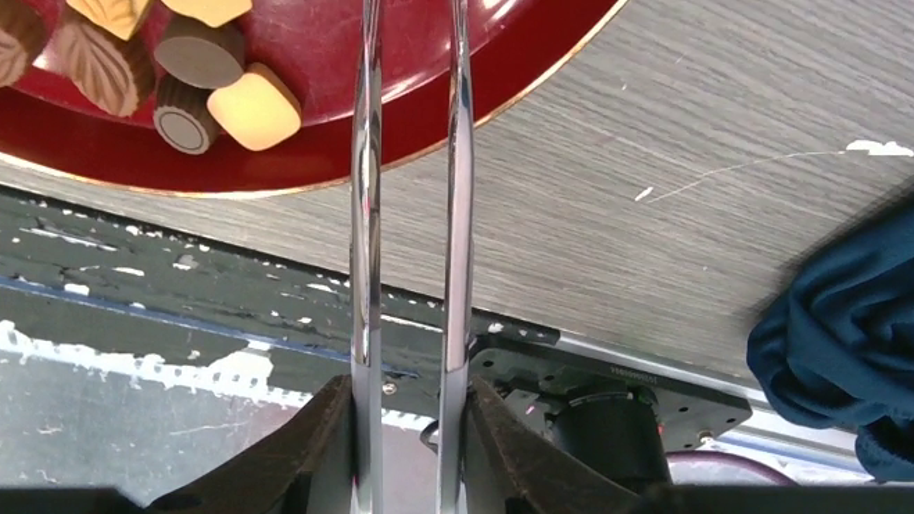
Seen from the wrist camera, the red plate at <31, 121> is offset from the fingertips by 0.13 metres left.
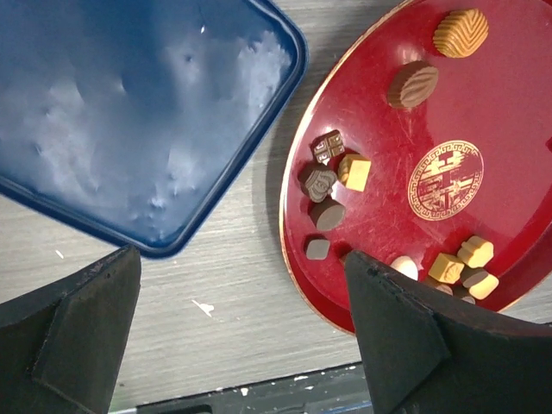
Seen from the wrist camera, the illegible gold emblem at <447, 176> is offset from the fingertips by 0.17 metres right.
